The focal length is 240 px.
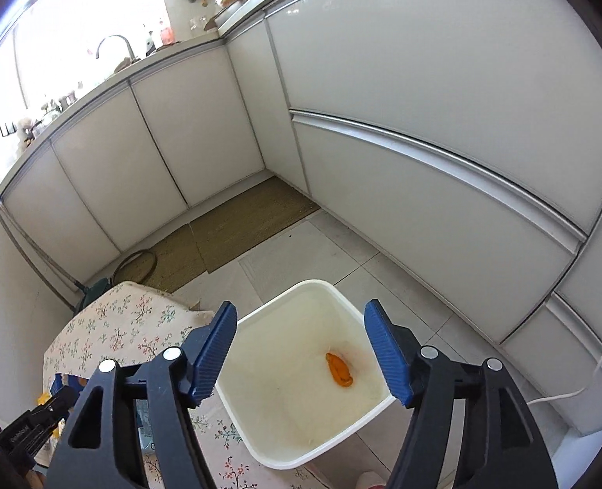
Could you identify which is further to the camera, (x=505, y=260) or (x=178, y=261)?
(x=178, y=261)

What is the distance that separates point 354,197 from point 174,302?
0.486 m

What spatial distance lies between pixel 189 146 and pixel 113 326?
0.746 metres

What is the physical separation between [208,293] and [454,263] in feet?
2.313

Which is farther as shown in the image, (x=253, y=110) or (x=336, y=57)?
(x=253, y=110)

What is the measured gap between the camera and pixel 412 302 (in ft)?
1.891

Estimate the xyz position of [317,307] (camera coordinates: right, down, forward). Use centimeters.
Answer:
(2.8, 10.5, 39.4)

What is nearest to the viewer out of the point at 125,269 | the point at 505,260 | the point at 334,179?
the point at 505,260

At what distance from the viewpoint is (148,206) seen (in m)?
0.879

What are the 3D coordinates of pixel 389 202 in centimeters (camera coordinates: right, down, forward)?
(18.9, -9.1, 48.6)

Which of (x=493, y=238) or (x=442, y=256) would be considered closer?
(x=493, y=238)

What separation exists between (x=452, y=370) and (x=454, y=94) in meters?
0.333

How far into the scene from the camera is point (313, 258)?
2.497 feet

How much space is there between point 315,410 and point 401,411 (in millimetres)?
190

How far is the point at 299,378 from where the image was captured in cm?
48.6

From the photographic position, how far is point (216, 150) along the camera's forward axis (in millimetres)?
925

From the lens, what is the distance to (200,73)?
70.2 centimetres

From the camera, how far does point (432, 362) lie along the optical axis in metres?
0.065

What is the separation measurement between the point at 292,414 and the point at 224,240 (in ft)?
2.254

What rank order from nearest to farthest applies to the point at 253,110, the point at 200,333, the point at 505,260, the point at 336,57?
the point at 200,333 → the point at 505,260 → the point at 336,57 → the point at 253,110

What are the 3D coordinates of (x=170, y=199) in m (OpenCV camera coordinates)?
(-0.565, -0.195, 0.928)

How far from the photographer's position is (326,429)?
0.395 m

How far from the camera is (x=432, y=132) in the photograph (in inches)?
11.76
